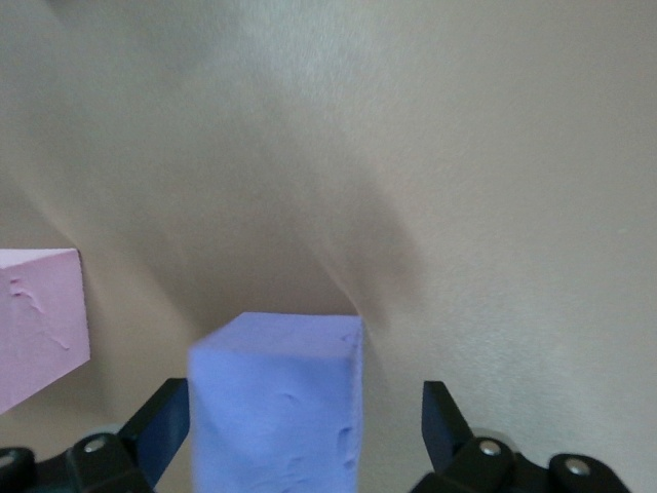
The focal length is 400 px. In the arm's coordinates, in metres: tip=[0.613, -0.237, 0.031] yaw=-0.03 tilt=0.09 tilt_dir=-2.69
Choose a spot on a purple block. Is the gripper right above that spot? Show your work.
Purple block: pixel (278, 400)
Spot straight below the gripper: (306, 401)
Error right in the picture ~ -0.007 m
Error up in the picture ~ 0.012 m
Picture right, in the arm's axes = (cos(yaw), sin(yaw)) = (cos(-0.03), sin(-0.03)) = (1.000, -0.030)
Picture up, in the arm's axes = (-sin(yaw), cos(yaw)) = (0.030, 1.000)
Move = error right * picture right + error up * picture up = -0.007 * (1.000, -0.030) + 0.012 * (0.030, 1.000) = (-0.007, 0.012) m
Goal = tip + move = (0.613, -0.237) + (-0.007, 0.012) = (0.606, -0.225) m
Distance to move = sqrt((-0.007)**2 + 0.012**2) = 0.014 m
Lined up (within 0.02 m)? 0.014 < 0.02, so yes
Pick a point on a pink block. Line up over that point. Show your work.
Pink block: pixel (37, 318)
Spot straight below the gripper: (306, 401)
Error right in the picture ~ -0.124 m
Error up in the picture ~ 0.031 m
Picture right, in the arm's axes = (cos(yaw), sin(yaw)) = (cos(-0.03), sin(-0.03)) = (1.000, -0.030)
Picture up, in the arm's axes = (-sin(yaw), cos(yaw)) = (0.030, 1.000)
Move = error right * picture right + error up * picture up = -0.124 * (1.000, -0.030) + 0.031 * (0.030, 1.000) = (-0.123, 0.035) m
Goal = tip + move = (0.613, -0.237) + (-0.123, 0.035) = (0.490, -0.202) m
Distance to move = sqrt((-0.123)**2 + 0.035**2) = 0.128 m
Lined up before moving (within 0.02 m)? 0.128 >= 0.02, so no
